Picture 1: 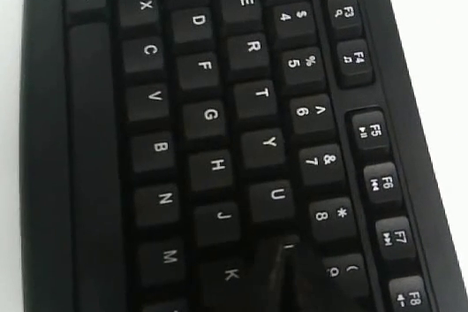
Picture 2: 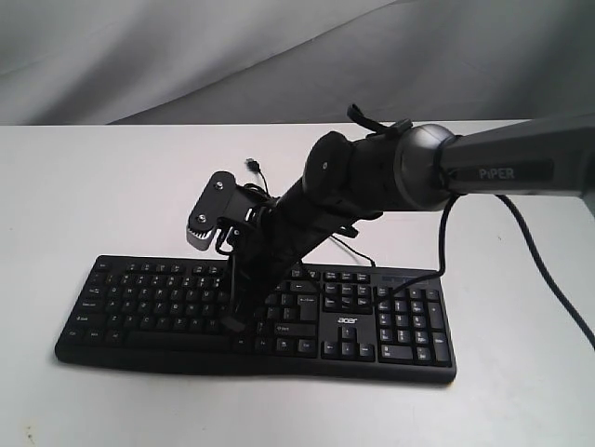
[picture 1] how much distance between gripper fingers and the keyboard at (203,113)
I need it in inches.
2.9 in

